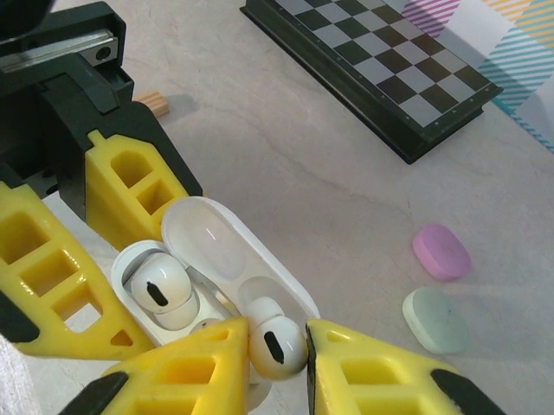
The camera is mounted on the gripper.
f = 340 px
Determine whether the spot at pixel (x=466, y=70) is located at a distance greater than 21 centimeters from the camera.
yes
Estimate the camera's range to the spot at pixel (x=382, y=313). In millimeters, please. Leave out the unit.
319
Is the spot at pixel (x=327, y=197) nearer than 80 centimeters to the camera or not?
yes
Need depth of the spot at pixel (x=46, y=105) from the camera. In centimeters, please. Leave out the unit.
9.4
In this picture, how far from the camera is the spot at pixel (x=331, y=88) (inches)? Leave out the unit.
18.0
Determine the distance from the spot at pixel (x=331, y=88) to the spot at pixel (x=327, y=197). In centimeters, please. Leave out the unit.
17.2
